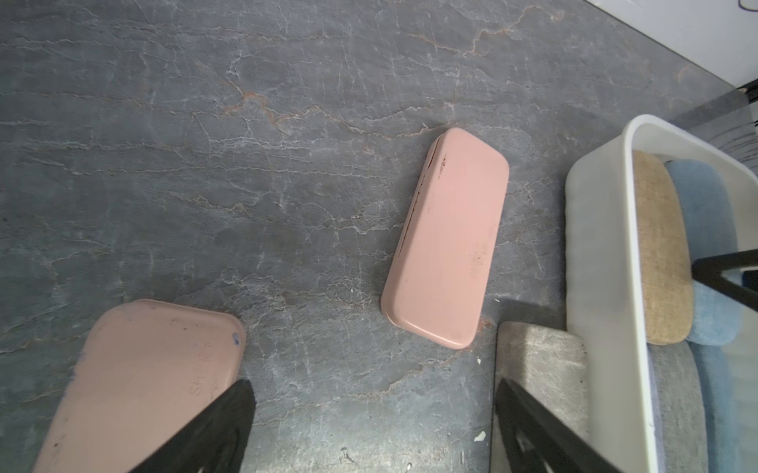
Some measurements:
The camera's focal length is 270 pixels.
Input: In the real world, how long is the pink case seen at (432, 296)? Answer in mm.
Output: 160
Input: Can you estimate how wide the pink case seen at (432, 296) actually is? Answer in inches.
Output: 2.9
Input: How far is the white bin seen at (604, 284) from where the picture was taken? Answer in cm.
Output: 22.3
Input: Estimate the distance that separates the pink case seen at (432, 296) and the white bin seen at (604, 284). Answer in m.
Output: 0.156
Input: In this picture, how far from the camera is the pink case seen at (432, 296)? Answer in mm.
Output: 188
